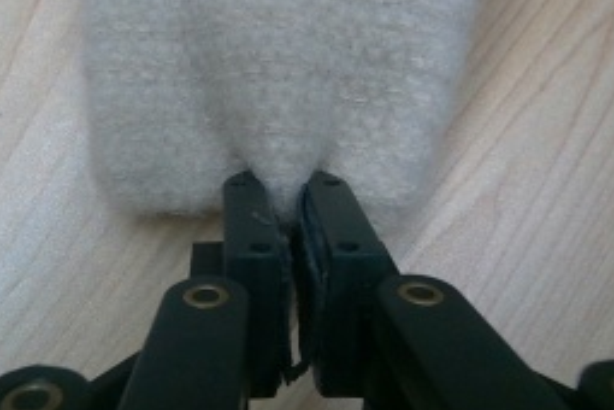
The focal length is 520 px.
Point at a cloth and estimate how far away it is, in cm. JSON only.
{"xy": [275, 44], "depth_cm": 10.1}
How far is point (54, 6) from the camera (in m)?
0.12
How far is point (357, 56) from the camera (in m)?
0.10
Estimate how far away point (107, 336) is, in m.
0.11
